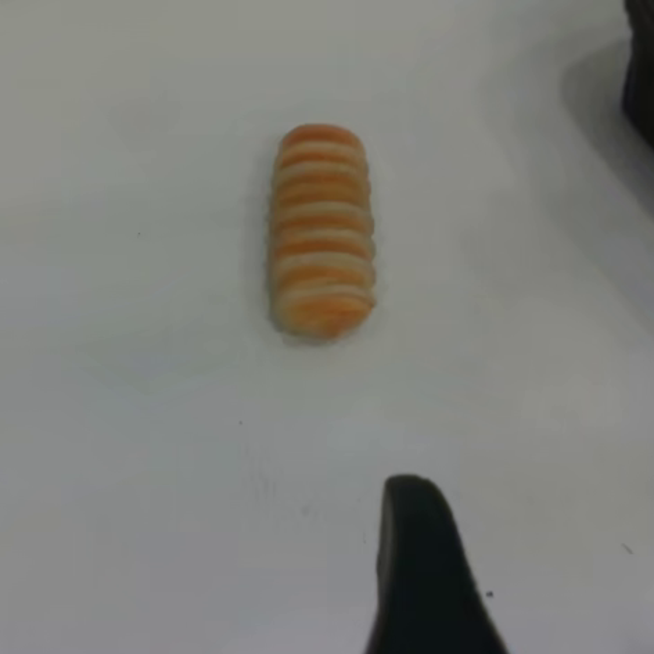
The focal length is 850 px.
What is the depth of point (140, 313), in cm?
52.4
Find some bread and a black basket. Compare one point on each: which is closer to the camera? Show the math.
Bread: at (323, 277), depth ≈ 50.0 cm
Black basket: at (651, 93), depth ≈ 56.8 cm
Depths: 50.0 < 56.8
Closer to the camera: bread
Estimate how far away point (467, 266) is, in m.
0.554
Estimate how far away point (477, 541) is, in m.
0.476
